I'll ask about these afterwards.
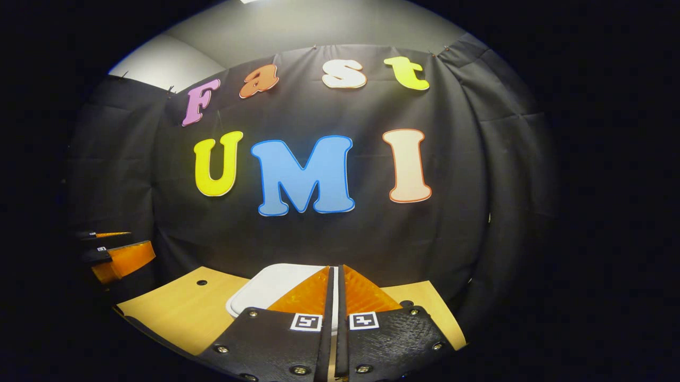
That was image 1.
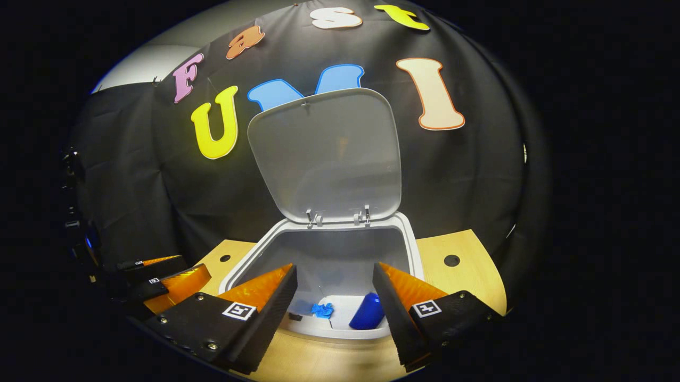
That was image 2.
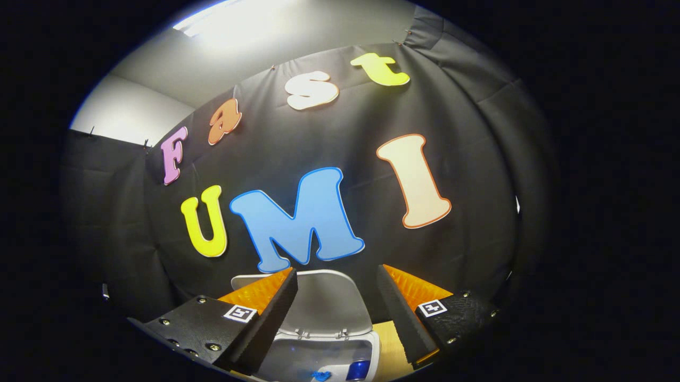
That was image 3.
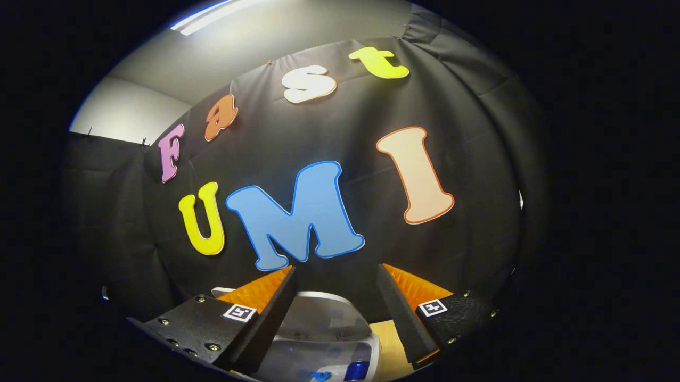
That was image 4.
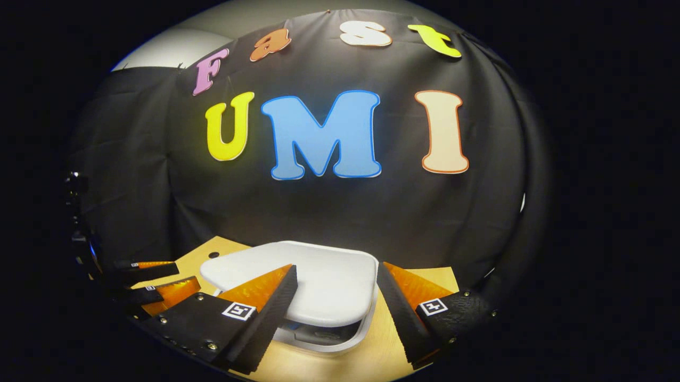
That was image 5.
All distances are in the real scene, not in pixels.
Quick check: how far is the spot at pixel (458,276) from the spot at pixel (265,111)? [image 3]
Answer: 111.4 cm
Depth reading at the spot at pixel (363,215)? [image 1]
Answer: 67.3 cm
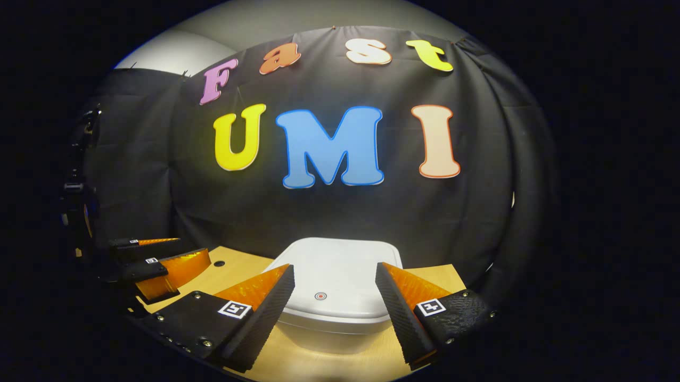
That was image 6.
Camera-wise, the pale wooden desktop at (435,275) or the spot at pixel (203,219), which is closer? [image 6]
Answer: The pale wooden desktop at (435,275)
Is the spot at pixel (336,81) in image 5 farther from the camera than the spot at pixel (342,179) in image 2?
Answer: Yes
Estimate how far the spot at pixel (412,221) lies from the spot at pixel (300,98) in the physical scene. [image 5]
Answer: 64.5 cm
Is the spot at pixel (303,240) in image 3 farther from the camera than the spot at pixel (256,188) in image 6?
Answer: No
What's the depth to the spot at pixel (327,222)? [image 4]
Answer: 50.9 cm
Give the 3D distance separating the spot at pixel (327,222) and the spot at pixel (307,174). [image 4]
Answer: 17.6 cm
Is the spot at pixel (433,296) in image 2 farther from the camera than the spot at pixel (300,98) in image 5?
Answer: No
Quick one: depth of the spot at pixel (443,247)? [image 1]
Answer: 69.3 cm
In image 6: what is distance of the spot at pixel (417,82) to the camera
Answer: 50.9 cm
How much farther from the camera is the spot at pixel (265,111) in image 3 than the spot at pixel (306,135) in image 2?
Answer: 36.5 cm
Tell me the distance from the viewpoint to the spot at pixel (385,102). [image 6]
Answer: 54.7 cm
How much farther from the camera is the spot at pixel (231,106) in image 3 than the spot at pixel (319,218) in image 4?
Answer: 11.9 cm
